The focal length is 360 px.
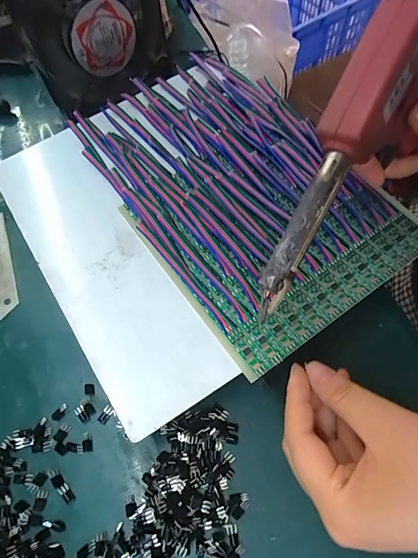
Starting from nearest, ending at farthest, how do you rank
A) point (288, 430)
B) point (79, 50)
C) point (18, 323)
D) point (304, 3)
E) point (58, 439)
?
point (288, 430) → point (58, 439) → point (18, 323) → point (79, 50) → point (304, 3)

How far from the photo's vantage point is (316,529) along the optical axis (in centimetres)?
20.5

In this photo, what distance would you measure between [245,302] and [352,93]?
0.130m

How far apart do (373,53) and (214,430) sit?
0.758ft

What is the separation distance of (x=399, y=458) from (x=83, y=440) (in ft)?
0.619

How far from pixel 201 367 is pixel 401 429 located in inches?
4.39

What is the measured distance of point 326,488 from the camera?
6.12 inches

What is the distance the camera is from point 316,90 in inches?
44.93

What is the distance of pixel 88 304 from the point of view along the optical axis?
24.6 centimetres

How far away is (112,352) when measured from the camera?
0.229 m

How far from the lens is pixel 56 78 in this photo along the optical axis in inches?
14.22

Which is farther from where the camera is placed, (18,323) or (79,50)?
(79,50)

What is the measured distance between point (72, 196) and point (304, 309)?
19.4 cm

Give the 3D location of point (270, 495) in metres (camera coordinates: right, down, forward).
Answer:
(0.038, 0.135, 0.216)

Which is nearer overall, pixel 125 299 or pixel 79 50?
pixel 125 299

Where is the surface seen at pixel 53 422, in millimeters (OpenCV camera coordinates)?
(-106, 99, 241)

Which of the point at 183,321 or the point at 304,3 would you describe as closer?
the point at 183,321

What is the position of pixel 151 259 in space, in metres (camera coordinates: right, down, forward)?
(-0.041, -0.013, 0.258)

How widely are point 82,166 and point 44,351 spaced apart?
152mm

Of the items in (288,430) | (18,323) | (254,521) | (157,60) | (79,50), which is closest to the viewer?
(288,430)

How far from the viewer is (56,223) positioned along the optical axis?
27.7 cm

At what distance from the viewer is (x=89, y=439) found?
237 mm

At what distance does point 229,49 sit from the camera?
0.640 metres
